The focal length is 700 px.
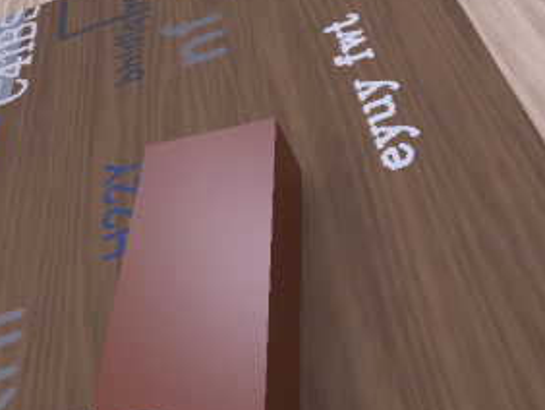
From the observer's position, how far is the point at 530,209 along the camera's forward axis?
214 millimetres

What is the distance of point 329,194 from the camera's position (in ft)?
0.81

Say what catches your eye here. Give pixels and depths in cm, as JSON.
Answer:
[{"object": "block", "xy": [213, 345], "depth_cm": 19.1}]

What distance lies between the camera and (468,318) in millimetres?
199

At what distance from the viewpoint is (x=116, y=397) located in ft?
0.63
